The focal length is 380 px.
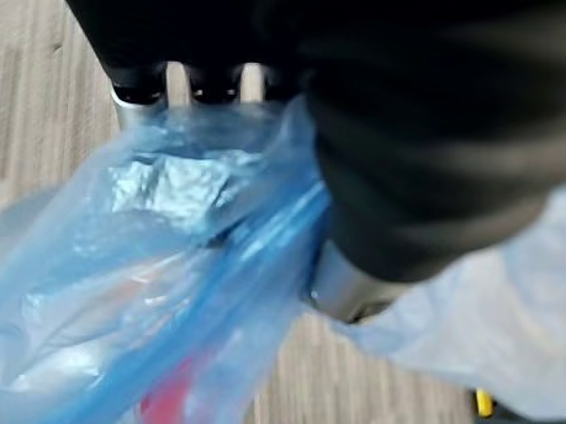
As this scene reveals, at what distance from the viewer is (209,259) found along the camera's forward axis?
0.107 m

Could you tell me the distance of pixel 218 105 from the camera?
133mm

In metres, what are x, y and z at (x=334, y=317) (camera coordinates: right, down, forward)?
(0.016, 0.033, 0.118)

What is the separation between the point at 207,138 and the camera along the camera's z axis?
121 mm

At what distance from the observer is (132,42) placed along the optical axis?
0.341 ft

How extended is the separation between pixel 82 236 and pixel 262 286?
0.051m

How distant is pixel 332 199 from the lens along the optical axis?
0.292ft

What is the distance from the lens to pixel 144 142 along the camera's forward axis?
0.378ft

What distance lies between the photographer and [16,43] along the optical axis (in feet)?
2.023

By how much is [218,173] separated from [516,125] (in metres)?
0.072

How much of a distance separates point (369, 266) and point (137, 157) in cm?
6.9

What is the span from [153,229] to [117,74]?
0.052 meters

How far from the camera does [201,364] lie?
0.116m

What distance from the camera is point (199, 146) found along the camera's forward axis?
117 mm

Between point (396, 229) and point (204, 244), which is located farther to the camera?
point (204, 244)

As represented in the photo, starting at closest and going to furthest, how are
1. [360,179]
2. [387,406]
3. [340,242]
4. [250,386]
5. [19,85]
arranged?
[360,179], [340,242], [250,386], [19,85], [387,406]

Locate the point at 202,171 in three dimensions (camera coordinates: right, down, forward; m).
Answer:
(-0.022, -0.011, 0.107)

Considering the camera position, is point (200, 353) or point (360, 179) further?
point (200, 353)

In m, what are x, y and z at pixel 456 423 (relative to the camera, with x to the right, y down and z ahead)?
(0.587, 0.716, 1.269)

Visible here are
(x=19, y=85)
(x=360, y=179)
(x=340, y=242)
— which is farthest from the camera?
(x=19, y=85)

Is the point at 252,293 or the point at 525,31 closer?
the point at 525,31

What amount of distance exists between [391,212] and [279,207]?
0.125 ft
